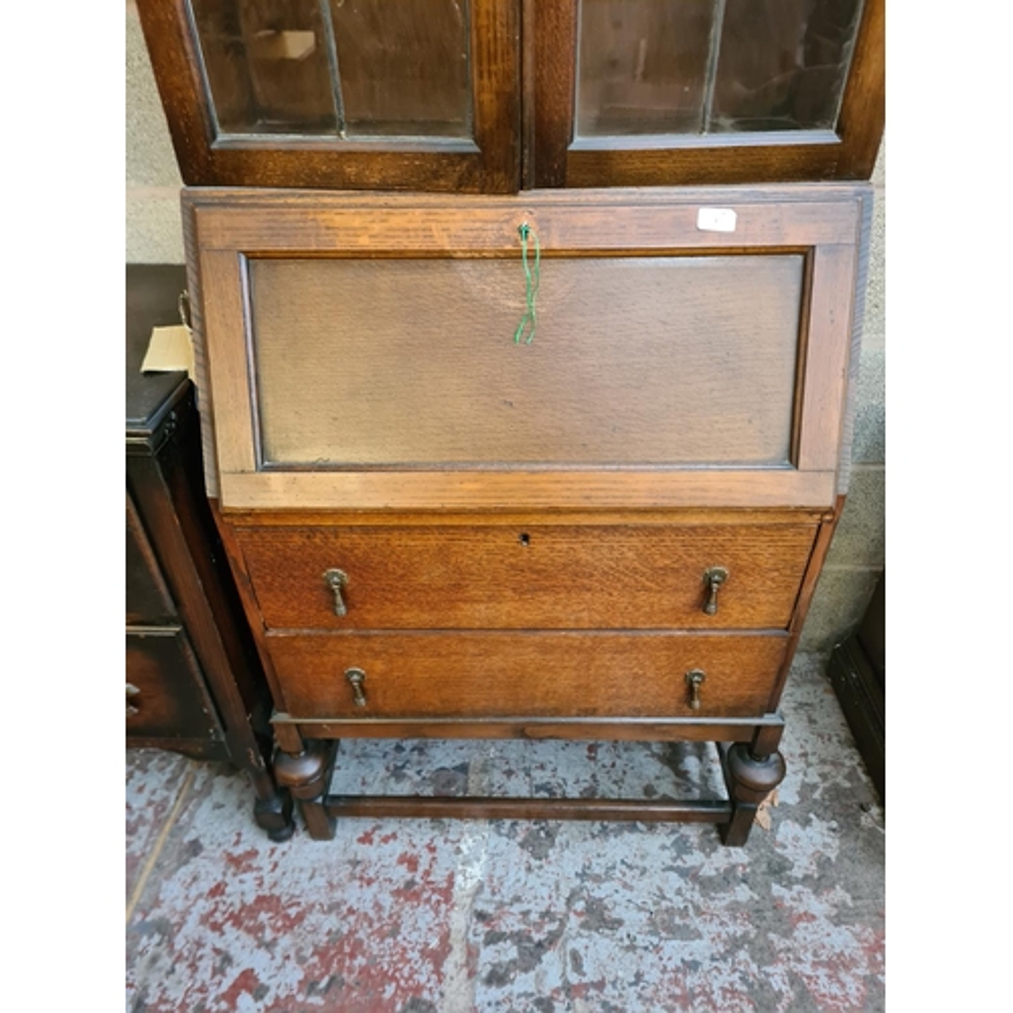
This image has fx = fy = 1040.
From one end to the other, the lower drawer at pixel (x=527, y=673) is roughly 2 ft.
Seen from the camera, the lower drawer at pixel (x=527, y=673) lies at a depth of 5 ft.
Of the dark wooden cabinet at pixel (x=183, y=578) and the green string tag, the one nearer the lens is the green string tag.
